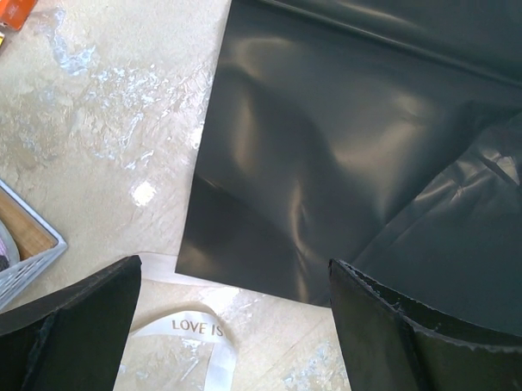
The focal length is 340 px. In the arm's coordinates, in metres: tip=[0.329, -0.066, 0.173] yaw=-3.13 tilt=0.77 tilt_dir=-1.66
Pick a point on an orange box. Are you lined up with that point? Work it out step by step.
Orange box: at (9, 13)
Going straight down, the gripper lands at: (223, 223)
Error right in the image ≈ -0.163 m
Error up in the image ≈ 0.165 m
Image right, in the arm's axes = (cos(yaw), sin(yaw)) = (cos(-3.13), sin(-3.13)) = (-1.000, -0.012)
Image up, in the arm's axes = (-sin(yaw), cos(yaw)) = (0.012, -1.000)
Move = error right · image right + error up · image up = -0.163 · (-1.000, -0.012) + 0.165 · (0.012, -1.000) = (0.165, -0.163) m
Target = tip + move = (0.329, -0.066) + (0.165, -0.163) = (0.494, -0.229) m
Length of the move = √(0.165² + (-0.163)²) = 0.232 m
Lined up (within 0.02 m)? 0.232 ≥ 0.02, so no
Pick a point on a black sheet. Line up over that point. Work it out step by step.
Black sheet: at (362, 144)
Going straight down, the gripper lands at: (223, 223)
Error right in the image ≈ 0.131 m
Error up in the image ≈ 0.074 m
Image right, in the arm's axes = (cos(yaw), sin(yaw)) = (cos(-3.13), sin(-3.13)) = (-1.000, -0.012)
Image up, in the arm's axes = (-sin(yaw), cos(yaw)) = (0.012, -1.000)
Move = error right · image right + error up · image up = 0.131 · (-1.000, -0.012) + 0.074 · (0.012, -1.000) = (-0.130, -0.076) m
Target = tip + move = (0.329, -0.066) + (-0.130, -0.076) = (0.199, -0.142) m
Length of the move = √((-0.130)² + (-0.076)²) = 0.151 m
Lined up to begin with (within 0.02 m)? 0.151 ≥ 0.02, so no
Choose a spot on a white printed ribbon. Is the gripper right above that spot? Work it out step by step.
White printed ribbon: at (199, 326)
Going straight down, the gripper lands at: (223, 223)
Error right in the image ≈ -0.022 m
Error up in the image ≈ -0.091 m
Image right, in the arm's axes = (cos(yaw), sin(yaw)) = (cos(-3.13), sin(-3.13)) = (-1.000, -0.012)
Image up, in the arm's axes = (-sin(yaw), cos(yaw)) = (0.012, -1.000)
Move = error right · image right + error up · image up = -0.022 · (-1.000, -0.012) + (-0.091) · (0.012, -1.000) = (0.021, 0.091) m
Target = tip + move = (0.329, -0.066) + (0.021, 0.091) = (0.350, 0.025) m
Length of the move = √(0.021² + 0.091²) = 0.093 m
Lined up (within 0.02 m)? 0.093 ≥ 0.02, so no
